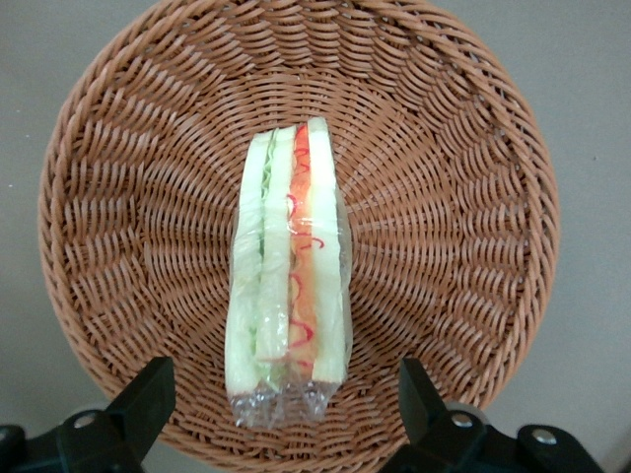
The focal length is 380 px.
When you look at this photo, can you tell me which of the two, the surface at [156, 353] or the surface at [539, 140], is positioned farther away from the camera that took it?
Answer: The surface at [156, 353]
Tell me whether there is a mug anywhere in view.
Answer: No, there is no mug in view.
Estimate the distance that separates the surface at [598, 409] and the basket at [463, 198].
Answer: 19.0 centimetres
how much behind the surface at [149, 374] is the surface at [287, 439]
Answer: 11.8 centimetres
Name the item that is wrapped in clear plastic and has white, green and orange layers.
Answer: A sandwich
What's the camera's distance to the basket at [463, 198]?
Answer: 24.3 centimetres
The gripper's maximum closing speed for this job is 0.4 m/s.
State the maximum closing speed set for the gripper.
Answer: 0.4 m/s
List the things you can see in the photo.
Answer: A plastic-wrapped sandwich, a round woven basket, a grey surface and two black gripper fingers.
